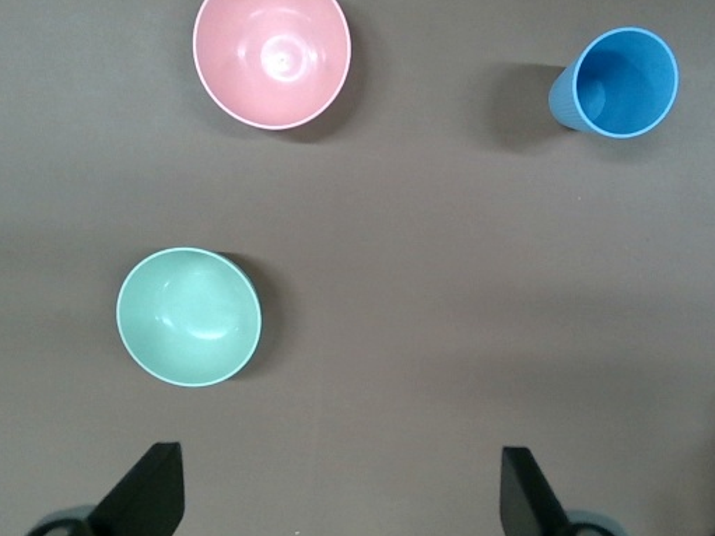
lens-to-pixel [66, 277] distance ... 567 millimetres
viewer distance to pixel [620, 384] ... 562 millimetres
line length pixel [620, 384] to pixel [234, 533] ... 455 millimetres
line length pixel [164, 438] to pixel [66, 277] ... 199 millimetres
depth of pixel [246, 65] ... 505 millimetres
